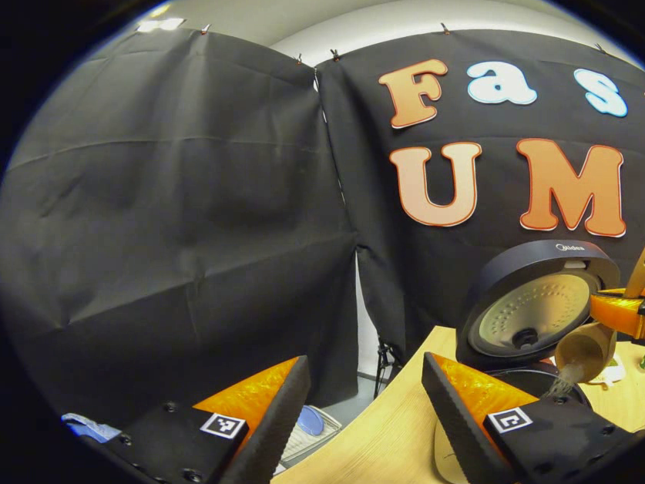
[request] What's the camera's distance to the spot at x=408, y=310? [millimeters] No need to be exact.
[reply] About 1066 mm
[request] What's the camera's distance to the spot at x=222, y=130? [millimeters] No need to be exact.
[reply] About 612 mm
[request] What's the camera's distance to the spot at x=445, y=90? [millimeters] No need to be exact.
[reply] About 637 mm
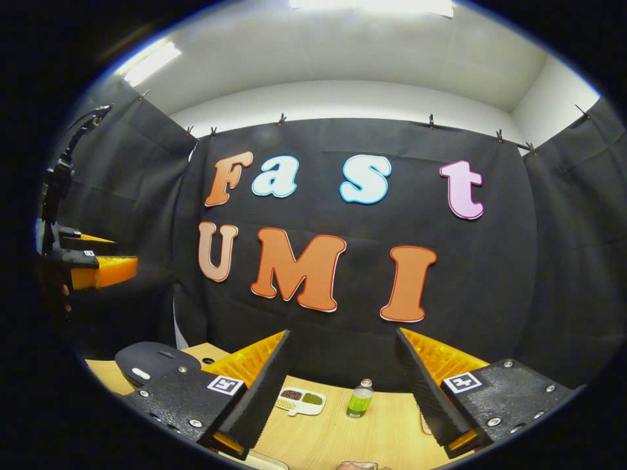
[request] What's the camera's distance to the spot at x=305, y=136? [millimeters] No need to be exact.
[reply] About 932 mm
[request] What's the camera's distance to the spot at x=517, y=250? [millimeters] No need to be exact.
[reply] About 520 mm
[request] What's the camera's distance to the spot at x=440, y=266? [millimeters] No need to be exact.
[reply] About 631 mm
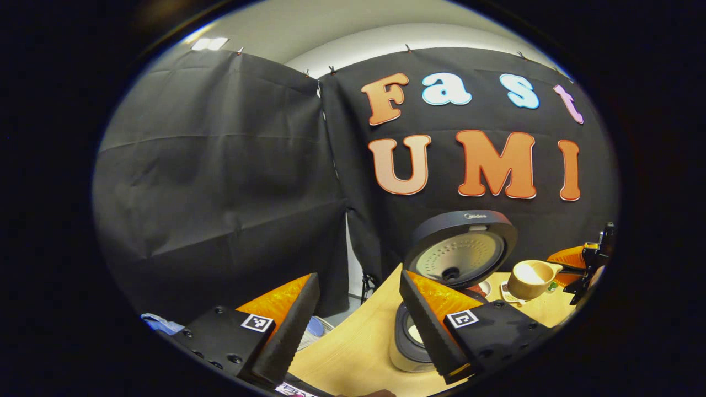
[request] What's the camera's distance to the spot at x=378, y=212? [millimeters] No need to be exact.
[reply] About 1042 mm
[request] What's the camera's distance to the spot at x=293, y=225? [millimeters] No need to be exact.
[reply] About 750 mm
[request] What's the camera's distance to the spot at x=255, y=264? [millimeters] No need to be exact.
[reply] About 578 mm
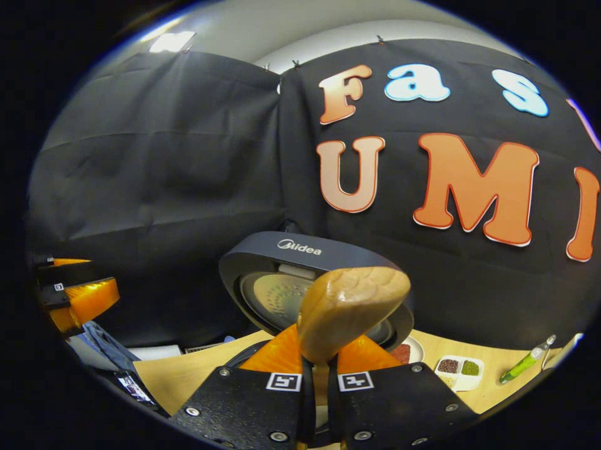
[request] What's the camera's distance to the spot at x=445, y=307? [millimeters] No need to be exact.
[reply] About 456 mm
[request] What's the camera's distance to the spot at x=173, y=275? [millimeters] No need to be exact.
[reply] About 648 mm
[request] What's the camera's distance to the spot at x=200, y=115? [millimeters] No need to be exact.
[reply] About 667 mm
